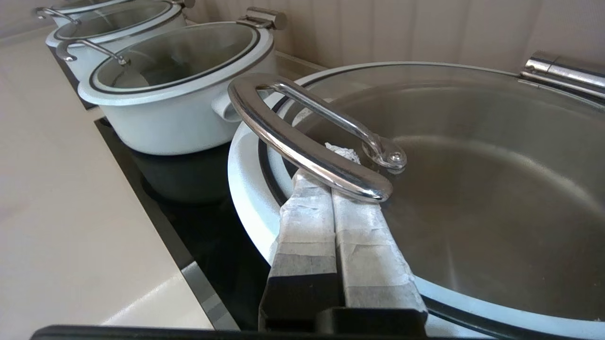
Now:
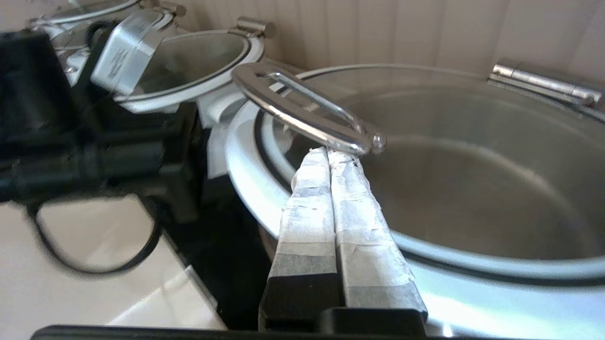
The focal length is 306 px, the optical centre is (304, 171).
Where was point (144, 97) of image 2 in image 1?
[147, 89]
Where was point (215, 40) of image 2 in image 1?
[223, 31]
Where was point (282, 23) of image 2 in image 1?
[294, 15]
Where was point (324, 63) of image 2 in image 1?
[336, 57]
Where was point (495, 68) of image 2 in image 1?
[528, 63]
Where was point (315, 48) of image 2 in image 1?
[327, 42]
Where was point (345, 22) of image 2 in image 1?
[360, 14]
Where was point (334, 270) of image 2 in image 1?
on the gripper
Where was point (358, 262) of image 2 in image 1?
on the gripper
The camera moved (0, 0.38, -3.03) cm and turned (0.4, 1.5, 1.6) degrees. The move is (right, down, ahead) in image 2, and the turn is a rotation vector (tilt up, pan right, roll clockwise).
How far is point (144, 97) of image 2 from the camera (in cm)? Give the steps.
Same point in image 1: (147, 89)
Lens distortion: small
Corrected for the turn = (147, 89) rotated by (-0.4, -1.5, -1.6) degrees = (135, 95)
Shift in x = 135 - 144 = -9 px, too small to triangulate
Estimated depth: about 45.5 cm
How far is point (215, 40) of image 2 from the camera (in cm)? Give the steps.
Same point in image 1: (223, 31)
Lens distortion: small
Corrected for the turn = (223, 31) rotated by (-0.4, -1.5, -1.6) degrees = (211, 35)
Shift in y = 35 - 40 = -5 px, too small to triangulate
Estimated depth: about 63.9 cm
